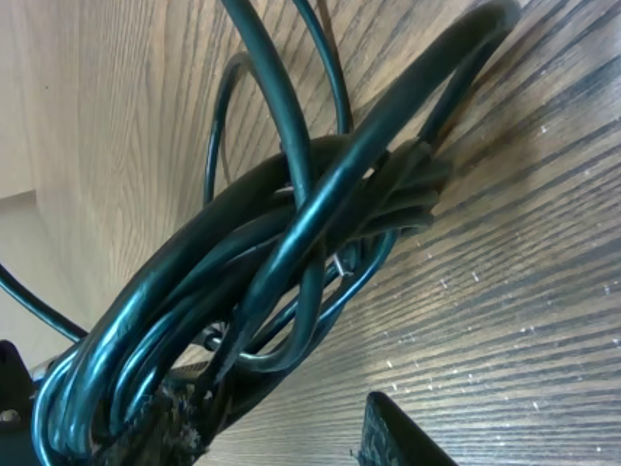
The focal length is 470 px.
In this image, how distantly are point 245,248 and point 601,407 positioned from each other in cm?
10.8

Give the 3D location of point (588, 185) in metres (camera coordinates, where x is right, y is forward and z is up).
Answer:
(0.064, 0.113, 0.011)

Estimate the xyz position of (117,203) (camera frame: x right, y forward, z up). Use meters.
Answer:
(-0.179, 0.426, 0.028)

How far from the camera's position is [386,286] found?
0.586 feet

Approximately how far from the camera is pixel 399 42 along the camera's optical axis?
137 mm

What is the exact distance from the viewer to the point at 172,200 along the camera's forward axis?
317mm

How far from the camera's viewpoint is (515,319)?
14.1 centimetres

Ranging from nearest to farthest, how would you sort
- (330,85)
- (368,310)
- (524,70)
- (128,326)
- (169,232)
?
1. (128,326)
2. (524,70)
3. (330,85)
4. (368,310)
5. (169,232)

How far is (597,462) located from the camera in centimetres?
13.7

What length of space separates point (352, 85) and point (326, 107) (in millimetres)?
15

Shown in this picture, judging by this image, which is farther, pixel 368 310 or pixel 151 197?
pixel 151 197

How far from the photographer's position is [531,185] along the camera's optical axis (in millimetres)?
123

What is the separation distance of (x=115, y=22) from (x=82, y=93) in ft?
0.424

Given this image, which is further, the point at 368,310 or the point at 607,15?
the point at 368,310

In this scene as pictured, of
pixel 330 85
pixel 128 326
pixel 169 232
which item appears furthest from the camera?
pixel 169 232

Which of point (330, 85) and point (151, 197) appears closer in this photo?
point (330, 85)

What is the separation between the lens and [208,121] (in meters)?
0.237

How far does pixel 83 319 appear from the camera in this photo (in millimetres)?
820

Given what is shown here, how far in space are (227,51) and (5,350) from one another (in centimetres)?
15.1

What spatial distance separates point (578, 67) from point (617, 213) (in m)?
0.034

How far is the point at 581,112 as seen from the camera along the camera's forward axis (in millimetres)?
109

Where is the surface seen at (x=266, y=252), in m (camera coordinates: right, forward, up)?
(-0.009, 0.093, -0.004)

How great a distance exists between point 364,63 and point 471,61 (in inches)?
1.54
